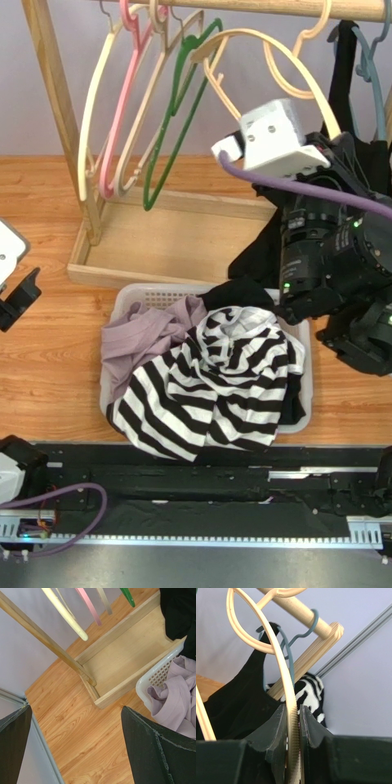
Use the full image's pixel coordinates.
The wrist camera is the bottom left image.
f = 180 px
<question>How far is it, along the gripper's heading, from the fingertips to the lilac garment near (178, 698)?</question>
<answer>15.0 centimetres</answer>
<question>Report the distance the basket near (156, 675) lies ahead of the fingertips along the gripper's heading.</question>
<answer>26.0 centimetres</answer>
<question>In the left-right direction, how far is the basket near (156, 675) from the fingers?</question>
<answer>21.8 centimetres right</answer>
